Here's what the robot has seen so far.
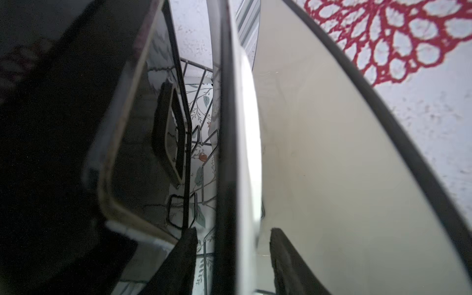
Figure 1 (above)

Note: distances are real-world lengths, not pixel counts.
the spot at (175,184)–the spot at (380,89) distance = 29.5 cm
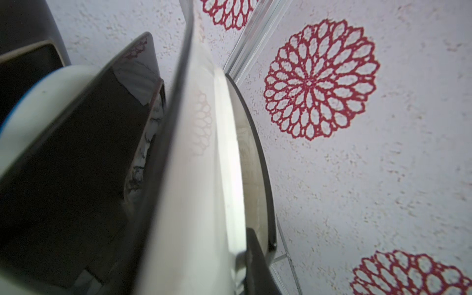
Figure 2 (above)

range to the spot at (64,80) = 11.2 cm
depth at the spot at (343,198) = 29.4 cm
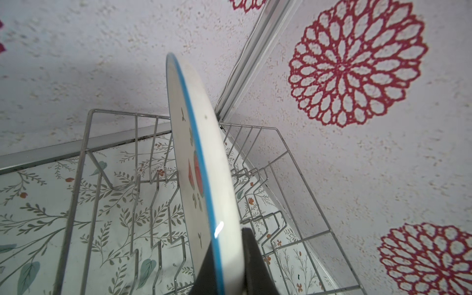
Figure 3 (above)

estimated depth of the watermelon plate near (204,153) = 6.2 cm
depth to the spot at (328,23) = 30.6 cm
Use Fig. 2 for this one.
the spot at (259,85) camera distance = 40.6 cm
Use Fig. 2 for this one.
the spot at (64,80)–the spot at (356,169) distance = 37.3 cm
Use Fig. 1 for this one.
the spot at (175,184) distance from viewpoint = 14.0 cm
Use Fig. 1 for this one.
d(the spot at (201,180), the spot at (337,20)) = 31.7 cm
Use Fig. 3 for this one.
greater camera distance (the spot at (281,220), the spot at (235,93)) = the spot at (235,93)
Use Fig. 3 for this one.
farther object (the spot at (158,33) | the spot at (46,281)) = the spot at (158,33)
